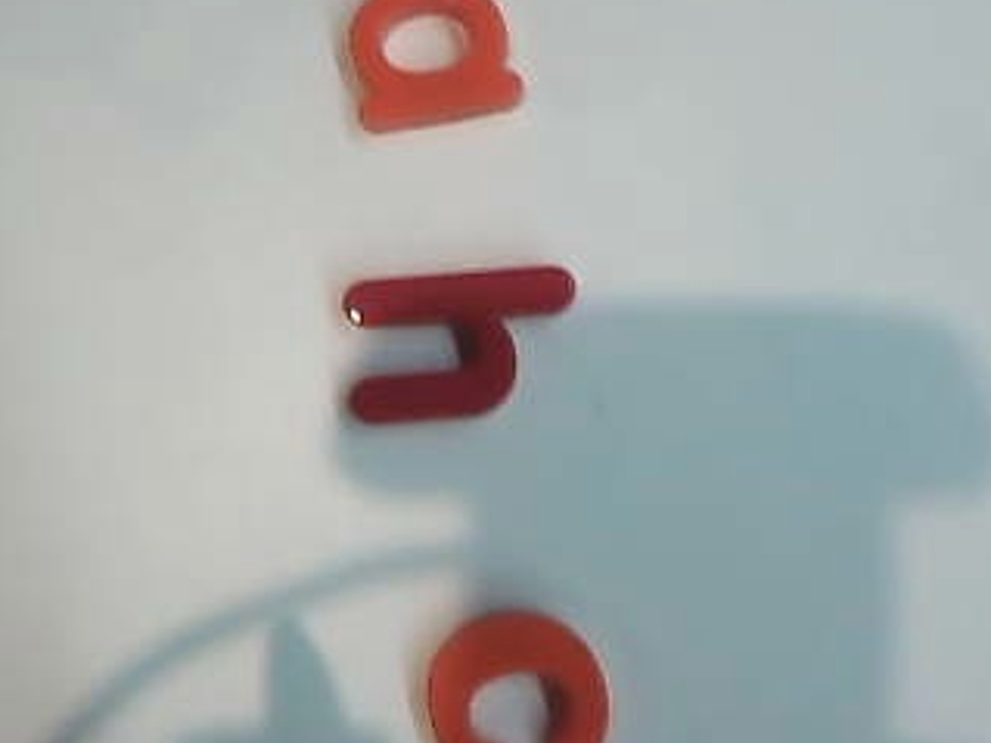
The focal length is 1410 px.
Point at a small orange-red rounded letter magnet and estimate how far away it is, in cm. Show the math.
Location: (479, 85)
Endpoints: (354, 60), (507, 37)
Size in pixels = sqrt((507 - 354)^2 + (60 - 37)^2) = 155 px
Real size: about 2.2 cm
Depth = focal length * real size / size in pixels = 1410 * 2.2 / 155 = 20.0 cm
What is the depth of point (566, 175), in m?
0.200
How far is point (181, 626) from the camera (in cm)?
19.9
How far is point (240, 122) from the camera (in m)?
0.206
